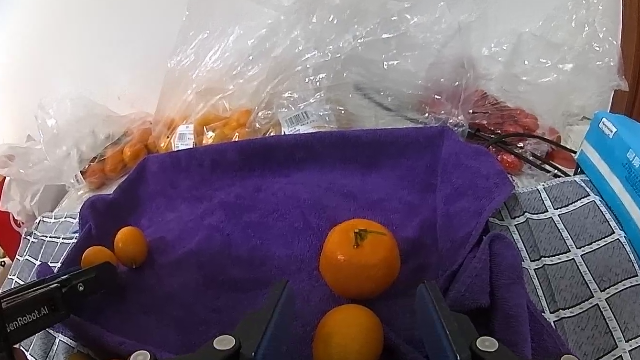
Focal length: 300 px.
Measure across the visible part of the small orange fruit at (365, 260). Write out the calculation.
Real size ≈ 4.2 cm
Opposite edges: (322, 248), (399, 271)
Apparent size = √((399 - 322)² + (271 - 248)²) = 80 px
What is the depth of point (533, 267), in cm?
16.4
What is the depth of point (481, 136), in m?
0.243
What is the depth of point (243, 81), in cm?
29.9
